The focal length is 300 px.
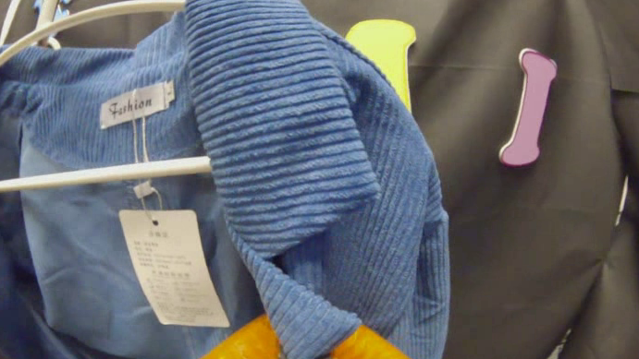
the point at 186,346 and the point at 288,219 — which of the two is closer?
the point at 288,219

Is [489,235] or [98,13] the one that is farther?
[489,235]

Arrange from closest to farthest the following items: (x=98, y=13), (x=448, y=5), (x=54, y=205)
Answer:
1. (x=98, y=13)
2. (x=54, y=205)
3. (x=448, y=5)

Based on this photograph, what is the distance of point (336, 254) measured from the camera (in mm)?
113

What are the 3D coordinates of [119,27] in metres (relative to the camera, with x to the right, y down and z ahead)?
(-0.453, -0.415, 0.482)

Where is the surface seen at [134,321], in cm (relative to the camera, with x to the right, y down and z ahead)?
(-12.2, 10.7, 14.7)

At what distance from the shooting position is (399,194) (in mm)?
111

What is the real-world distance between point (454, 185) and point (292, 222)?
0.53 m

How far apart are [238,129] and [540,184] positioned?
2.372 feet

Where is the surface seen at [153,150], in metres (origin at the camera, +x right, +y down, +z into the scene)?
(-0.077, -0.016, 0.121)

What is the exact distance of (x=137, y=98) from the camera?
0.12 metres

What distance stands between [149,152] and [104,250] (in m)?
0.08

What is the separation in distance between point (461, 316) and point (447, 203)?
1.337 feet

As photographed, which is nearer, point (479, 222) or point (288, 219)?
point (288, 219)

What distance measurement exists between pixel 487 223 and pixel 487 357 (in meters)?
0.62

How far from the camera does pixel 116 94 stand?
0.12m

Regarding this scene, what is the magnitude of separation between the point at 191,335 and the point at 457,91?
57.7cm

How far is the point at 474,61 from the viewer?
19.17 inches

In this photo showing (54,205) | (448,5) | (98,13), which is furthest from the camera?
(448,5)

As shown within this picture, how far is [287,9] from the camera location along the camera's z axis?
94mm

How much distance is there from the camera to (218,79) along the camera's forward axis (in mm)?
89

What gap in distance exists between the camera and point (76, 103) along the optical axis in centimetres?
12.2

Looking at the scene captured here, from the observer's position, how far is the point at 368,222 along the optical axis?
110 millimetres
